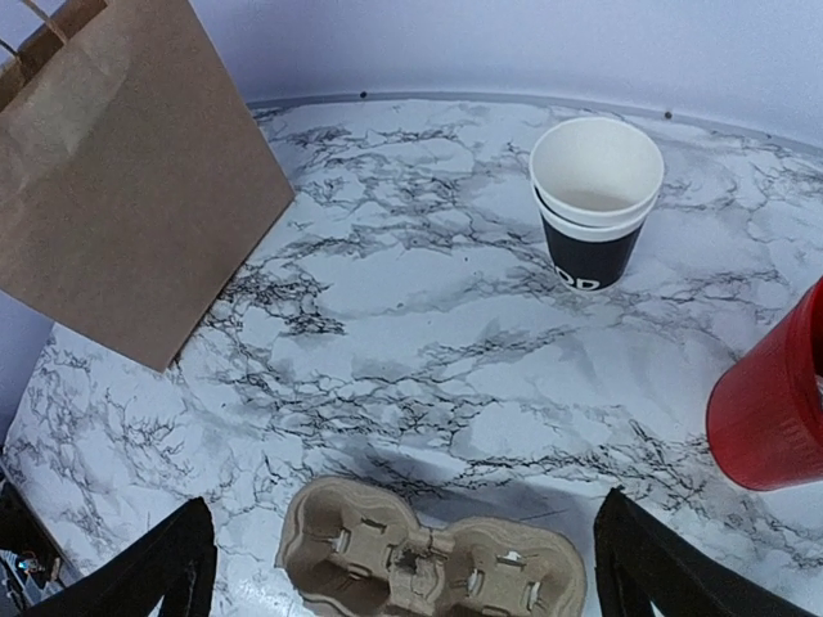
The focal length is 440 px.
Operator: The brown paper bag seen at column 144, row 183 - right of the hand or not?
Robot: Nope.
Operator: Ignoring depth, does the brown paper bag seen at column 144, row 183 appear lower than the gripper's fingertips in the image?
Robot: Nope.
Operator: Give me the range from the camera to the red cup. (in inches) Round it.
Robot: 7
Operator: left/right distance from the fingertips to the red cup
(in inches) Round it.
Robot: right: 8
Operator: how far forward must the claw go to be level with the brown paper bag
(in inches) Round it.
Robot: 11
